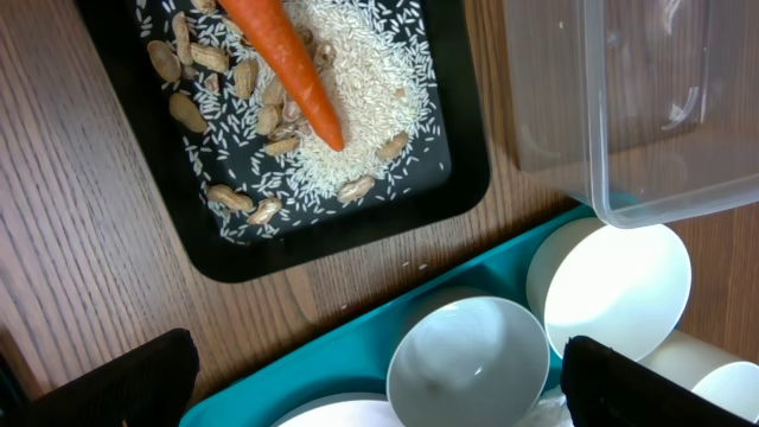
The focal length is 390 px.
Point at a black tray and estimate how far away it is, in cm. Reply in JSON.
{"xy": [233, 262], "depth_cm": 24.4}
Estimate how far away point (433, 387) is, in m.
0.31
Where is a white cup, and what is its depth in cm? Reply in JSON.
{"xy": [610, 273], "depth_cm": 31.8}
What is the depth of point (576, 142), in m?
0.20
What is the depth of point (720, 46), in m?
0.29
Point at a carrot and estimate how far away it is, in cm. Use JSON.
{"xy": [259, 17], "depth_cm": 19.8}
